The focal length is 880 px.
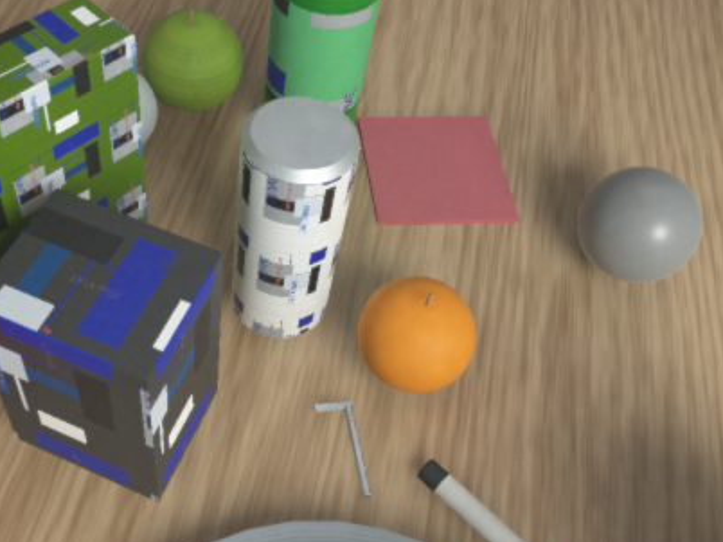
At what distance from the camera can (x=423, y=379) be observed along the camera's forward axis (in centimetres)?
43.5

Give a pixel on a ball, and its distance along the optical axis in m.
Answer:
[639,224], 0.485 m

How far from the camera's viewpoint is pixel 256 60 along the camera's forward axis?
60.2cm

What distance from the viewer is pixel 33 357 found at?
0.337 meters

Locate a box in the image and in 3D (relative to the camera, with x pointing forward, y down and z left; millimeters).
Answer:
(103,339), at (322, 26, 97)

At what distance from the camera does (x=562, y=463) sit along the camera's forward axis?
458mm

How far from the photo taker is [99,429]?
36.8 cm

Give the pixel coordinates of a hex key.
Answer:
(353,440)

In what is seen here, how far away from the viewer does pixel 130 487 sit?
16.11 inches

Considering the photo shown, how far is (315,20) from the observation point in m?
0.464

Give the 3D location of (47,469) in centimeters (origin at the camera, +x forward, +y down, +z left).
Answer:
(41.2, 9.5, 15.1)

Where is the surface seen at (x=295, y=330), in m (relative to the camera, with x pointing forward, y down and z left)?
(0.467, 0.032, 0.035)

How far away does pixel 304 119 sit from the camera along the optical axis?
38.6cm
